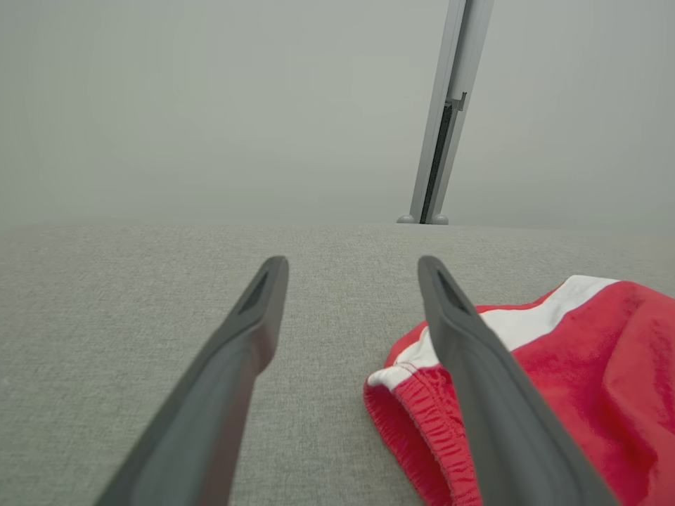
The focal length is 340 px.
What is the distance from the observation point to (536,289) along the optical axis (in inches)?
12.49

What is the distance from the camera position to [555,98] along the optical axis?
694 millimetres

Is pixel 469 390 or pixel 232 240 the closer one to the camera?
pixel 469 390

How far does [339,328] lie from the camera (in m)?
0.262

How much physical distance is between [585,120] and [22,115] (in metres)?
1.146

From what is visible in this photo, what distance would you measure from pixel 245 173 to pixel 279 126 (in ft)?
0.408

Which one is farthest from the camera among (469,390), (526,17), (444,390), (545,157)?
(545,157)

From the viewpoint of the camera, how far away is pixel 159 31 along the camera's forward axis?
2.008 ft

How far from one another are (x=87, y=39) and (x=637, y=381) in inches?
34.49

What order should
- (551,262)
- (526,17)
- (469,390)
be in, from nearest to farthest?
(469,390) → (551,262) → (526,17)

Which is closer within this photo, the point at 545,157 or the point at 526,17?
the point at 526,17

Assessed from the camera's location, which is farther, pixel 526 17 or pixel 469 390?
pixel 526 17

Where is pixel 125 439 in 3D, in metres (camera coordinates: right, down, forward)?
(-0.112, 0.099, 0.179)

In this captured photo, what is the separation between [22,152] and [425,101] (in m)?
0.805

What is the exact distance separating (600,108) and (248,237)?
2.650 feet

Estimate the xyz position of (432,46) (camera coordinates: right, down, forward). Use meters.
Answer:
(0.180, -0.392, 0.639)

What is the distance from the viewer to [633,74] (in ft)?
2.199

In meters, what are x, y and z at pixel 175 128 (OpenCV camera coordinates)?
(-0.315, -0.243, 0.692)

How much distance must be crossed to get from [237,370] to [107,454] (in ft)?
0.538

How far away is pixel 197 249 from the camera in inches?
14.20

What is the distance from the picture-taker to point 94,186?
738 millimetres

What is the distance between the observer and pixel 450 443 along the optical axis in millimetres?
155

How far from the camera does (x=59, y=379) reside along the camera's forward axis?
0.685 feet
